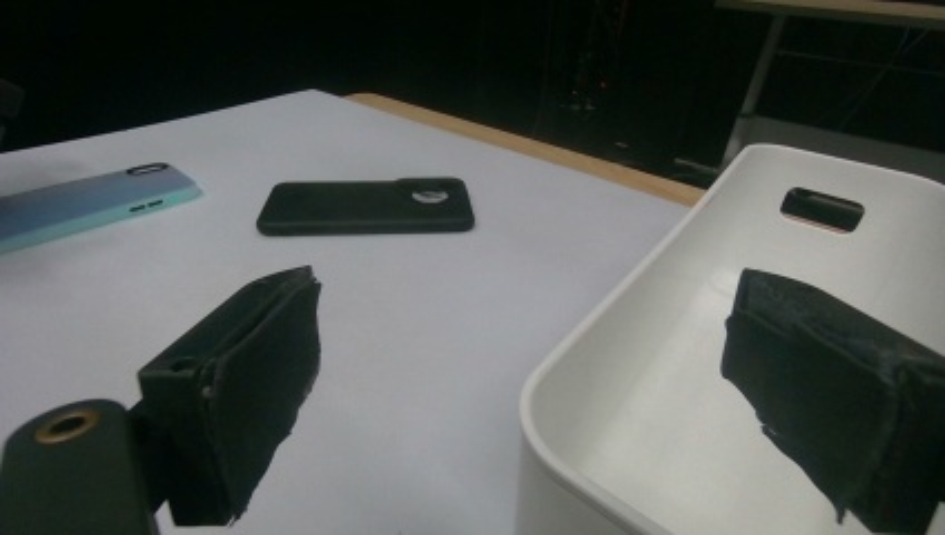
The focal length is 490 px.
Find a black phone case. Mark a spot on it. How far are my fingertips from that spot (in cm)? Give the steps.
Where the fingertips would meet: at (509, 294), depth ≈ 11.2 cm
Black phone case: at (408, 206), depth ≈ 38.6 cm
Forward = object depth - fingertip depth = 38.6 - 11.2 = 27.4 cm
Right of the fingertips ≈ -5.8 cm
Down from the fingertips ≈ -5.4 cm
Total distance = √(forward² + right² + down²) = √(27.4² + (-5.8)² + (-5.4)²) = 28.5 cm
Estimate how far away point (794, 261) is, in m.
0.30
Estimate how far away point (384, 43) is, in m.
1.57
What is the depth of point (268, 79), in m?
1.26
